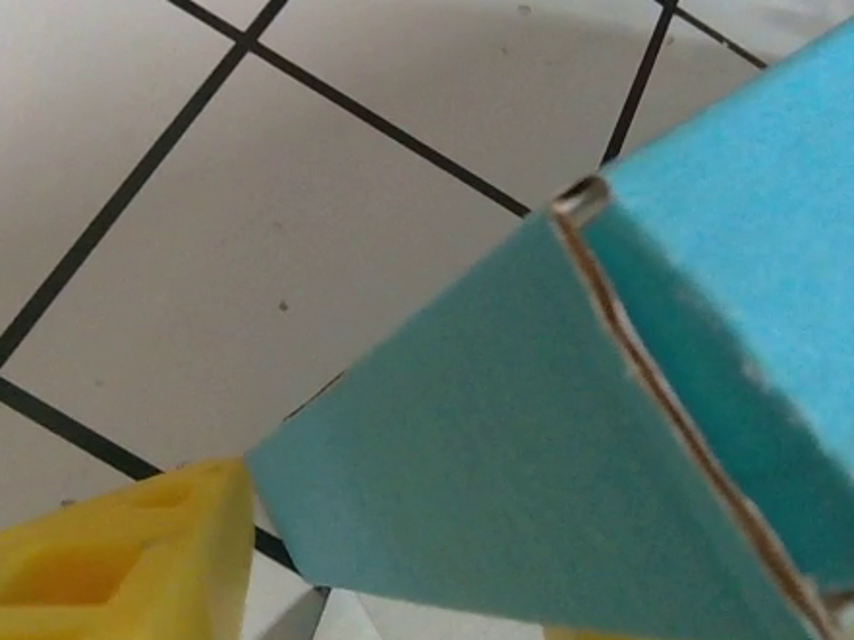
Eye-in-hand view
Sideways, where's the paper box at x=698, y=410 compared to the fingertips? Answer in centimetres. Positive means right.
1.9
